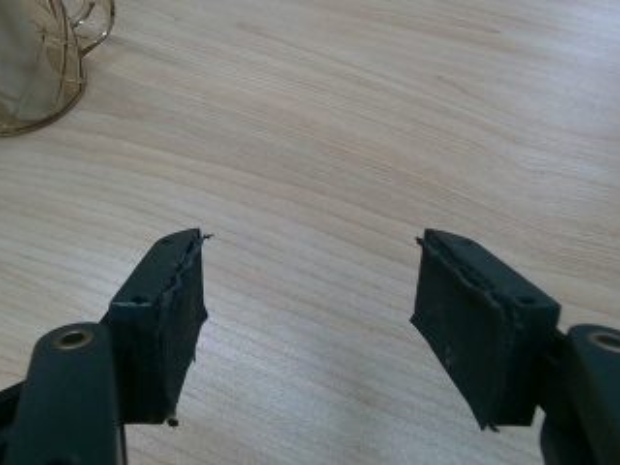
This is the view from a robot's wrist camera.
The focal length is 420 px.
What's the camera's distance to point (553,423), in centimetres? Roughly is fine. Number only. 7
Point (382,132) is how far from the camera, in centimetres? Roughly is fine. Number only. 20
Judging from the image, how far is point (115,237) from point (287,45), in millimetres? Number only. 143
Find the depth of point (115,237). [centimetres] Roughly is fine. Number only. 16
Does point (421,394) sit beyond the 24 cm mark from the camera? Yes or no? No.
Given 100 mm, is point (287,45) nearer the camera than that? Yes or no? No.
